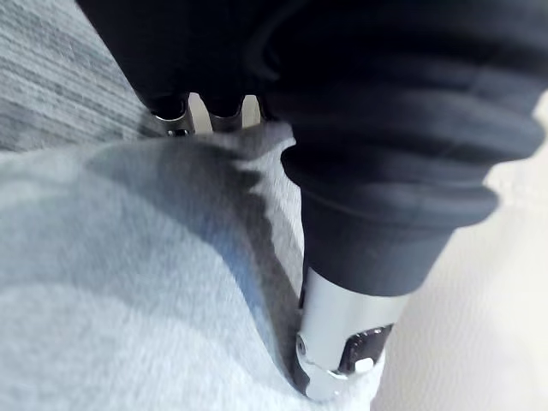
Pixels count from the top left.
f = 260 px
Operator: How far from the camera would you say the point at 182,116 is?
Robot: 12.2cm
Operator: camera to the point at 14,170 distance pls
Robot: 12.2cm
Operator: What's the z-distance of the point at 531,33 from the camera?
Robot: 4.2cm
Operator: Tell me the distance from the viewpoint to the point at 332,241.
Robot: 6.7cm
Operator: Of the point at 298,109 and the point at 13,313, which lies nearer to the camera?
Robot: the point at 298,109
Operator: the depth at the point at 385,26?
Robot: 4.5cm
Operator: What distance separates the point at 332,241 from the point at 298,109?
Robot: 3.4cm
